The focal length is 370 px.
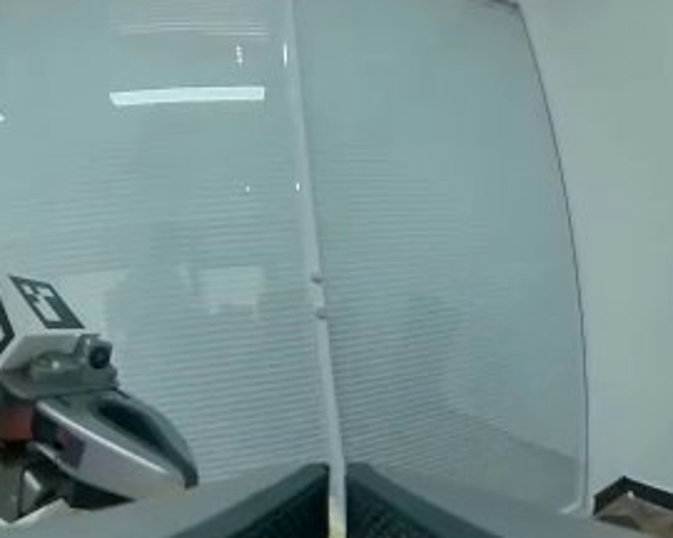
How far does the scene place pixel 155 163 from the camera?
40.89 inches

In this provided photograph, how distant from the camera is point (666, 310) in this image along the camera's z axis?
1129mm

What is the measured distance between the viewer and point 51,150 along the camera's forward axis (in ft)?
3.148

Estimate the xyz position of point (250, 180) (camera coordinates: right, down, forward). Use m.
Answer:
(-0.257, -0.266, 1.105)

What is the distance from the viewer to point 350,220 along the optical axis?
1169 millimetres

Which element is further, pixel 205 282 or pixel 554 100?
pixel 554 100

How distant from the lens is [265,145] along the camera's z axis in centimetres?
112.8

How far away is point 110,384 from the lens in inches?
10.38

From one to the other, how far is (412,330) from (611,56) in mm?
1459

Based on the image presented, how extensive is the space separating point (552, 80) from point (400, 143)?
897 millimetres

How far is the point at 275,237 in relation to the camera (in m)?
1.105

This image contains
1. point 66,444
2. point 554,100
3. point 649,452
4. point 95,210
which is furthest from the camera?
point 554,100

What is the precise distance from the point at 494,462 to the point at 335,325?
789 millimetres

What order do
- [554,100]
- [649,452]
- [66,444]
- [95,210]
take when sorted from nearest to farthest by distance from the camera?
[66,444] < [95,210] < [649,452] < [554,100]

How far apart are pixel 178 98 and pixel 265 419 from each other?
1.008 m

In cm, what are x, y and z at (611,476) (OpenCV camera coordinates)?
(124.6, 93.1, 131.9)

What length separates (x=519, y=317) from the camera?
1.296 metres

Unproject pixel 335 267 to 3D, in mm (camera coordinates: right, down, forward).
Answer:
(-4, -4, 1137)

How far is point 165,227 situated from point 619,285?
1.671m

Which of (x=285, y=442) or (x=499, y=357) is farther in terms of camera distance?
(x=499, y=357)

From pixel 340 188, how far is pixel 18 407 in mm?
1067

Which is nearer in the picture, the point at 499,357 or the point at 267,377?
the point at 267,377

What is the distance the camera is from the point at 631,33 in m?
1.177
